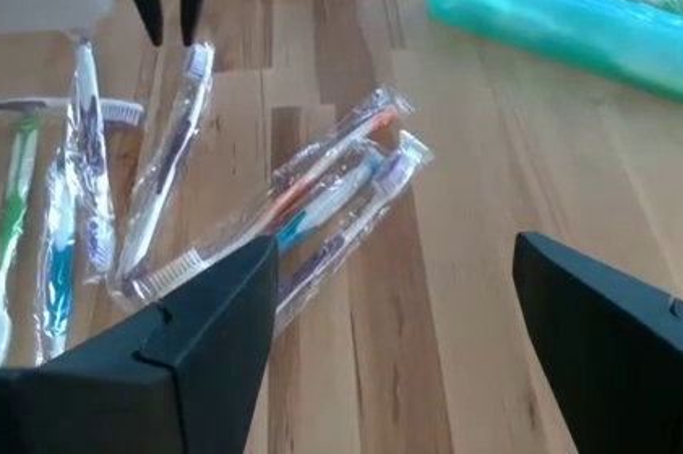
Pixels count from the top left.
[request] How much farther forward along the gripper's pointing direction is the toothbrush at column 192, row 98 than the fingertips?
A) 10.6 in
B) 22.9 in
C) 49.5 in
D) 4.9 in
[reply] A
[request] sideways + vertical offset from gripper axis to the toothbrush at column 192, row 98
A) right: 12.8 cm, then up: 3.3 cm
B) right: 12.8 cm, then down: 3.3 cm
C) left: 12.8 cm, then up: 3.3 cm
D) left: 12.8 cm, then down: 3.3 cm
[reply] D
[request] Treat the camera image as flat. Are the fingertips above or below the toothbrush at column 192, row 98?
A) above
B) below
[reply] B
